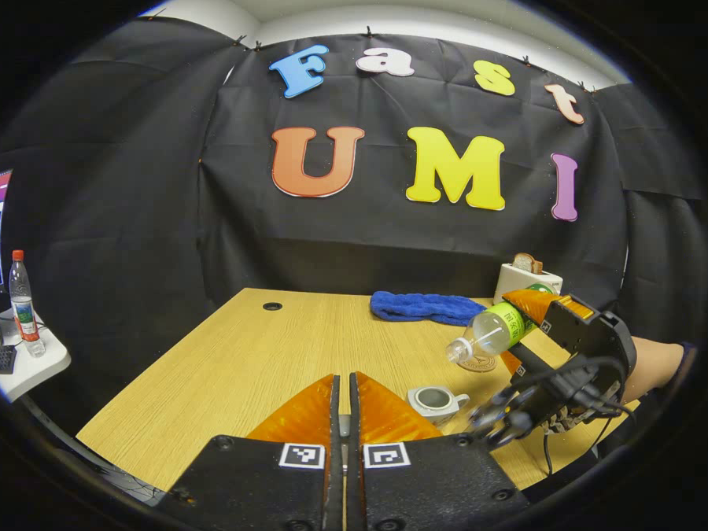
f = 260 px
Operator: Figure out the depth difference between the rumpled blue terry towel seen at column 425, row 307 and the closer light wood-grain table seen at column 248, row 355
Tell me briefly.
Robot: The gap is 235 mm.
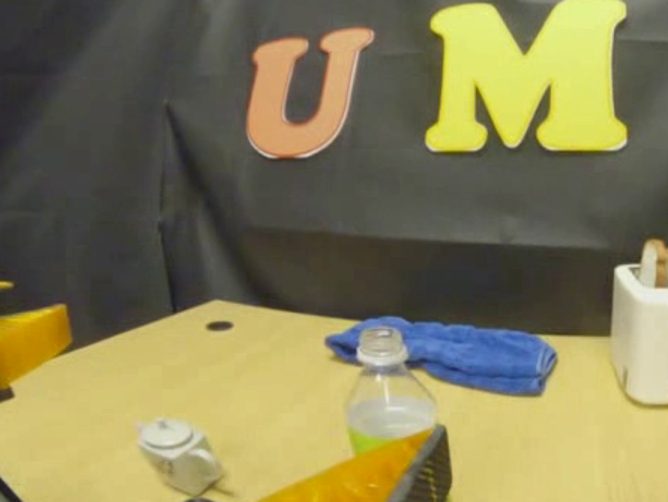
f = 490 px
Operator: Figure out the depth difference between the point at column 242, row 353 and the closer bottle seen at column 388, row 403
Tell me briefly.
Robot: The gap is 532 mm.
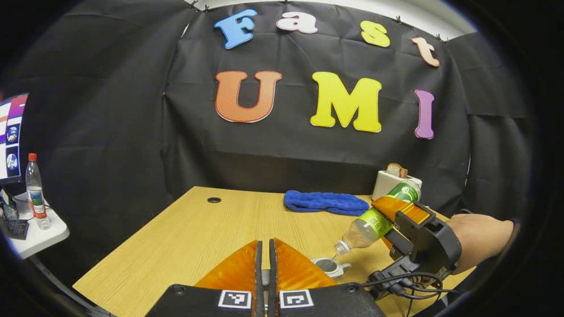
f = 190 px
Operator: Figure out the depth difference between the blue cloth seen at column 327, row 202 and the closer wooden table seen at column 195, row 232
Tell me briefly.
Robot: The gap is 243 mm.
